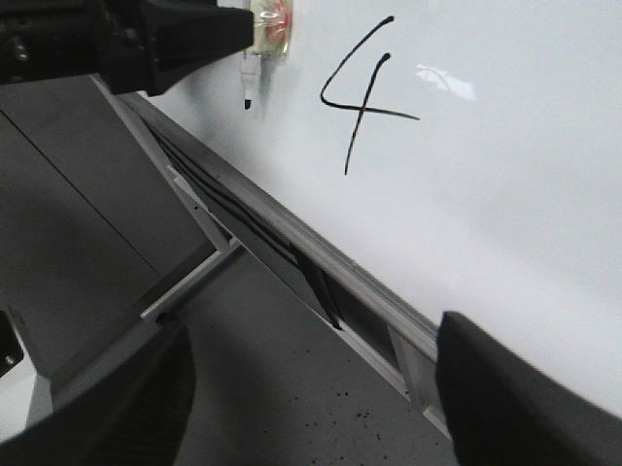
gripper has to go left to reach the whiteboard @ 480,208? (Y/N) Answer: N
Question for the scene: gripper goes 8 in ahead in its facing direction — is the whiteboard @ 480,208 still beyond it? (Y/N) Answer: N
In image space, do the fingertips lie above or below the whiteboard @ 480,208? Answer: below
